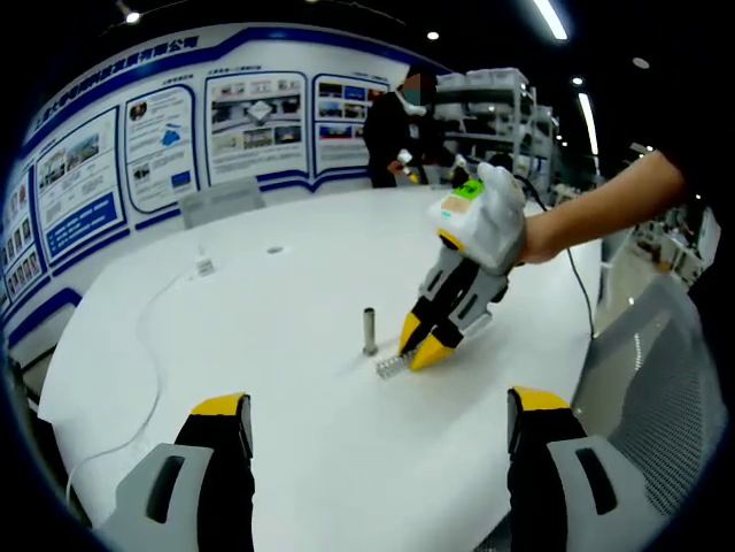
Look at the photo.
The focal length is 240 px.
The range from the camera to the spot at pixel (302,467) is 14.9 cm.
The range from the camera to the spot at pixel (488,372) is 23.5 cm.
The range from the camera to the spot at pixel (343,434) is 18.1 cm.
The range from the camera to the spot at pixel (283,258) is 49.6 cm.
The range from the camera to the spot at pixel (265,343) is 27.6 cm.
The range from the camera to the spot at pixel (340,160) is 226.8 cm.
